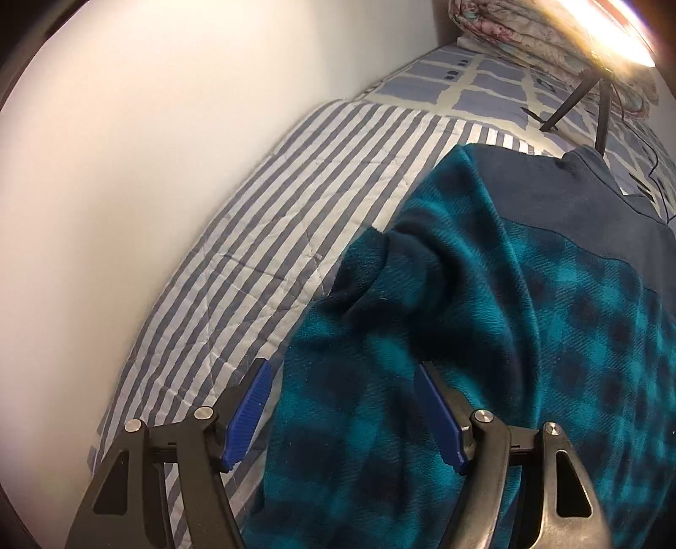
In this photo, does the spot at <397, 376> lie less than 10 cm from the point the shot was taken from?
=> no
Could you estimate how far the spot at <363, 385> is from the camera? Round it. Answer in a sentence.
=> The camera is 14 cm from the spot at <363, 385>.
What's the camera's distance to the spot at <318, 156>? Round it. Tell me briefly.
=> About 24 cm.
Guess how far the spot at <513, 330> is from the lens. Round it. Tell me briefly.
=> Maybe 14 cm.
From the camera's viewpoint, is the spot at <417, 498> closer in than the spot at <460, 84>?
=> yes
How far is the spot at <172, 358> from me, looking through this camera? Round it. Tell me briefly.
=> Somewhere near 18 cm.
